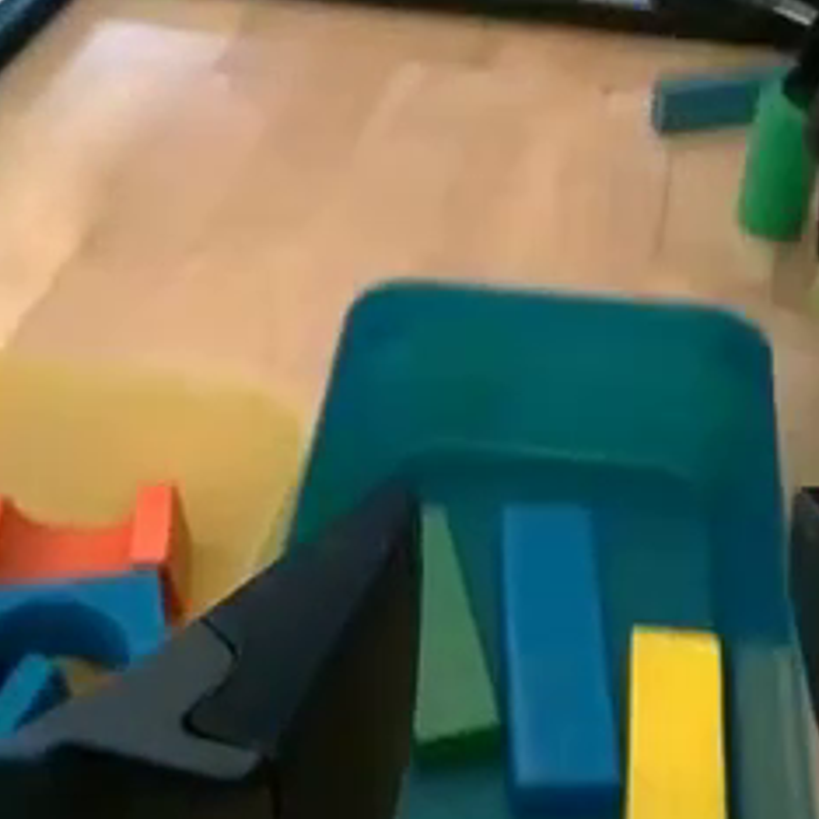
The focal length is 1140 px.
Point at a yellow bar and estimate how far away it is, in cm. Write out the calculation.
Location: (680, 806)
Edge pixels: (628, 780), (726, 780)
Size in the image = 726 − 628 = 98 px
Actual size ≈ 2.5 cm
Depth = focal length × actual size / size in the image = 1140 × 2.5 / 98 = 29.1 cm
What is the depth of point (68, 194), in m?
0.493
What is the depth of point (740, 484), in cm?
34.1
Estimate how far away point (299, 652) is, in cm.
7.1
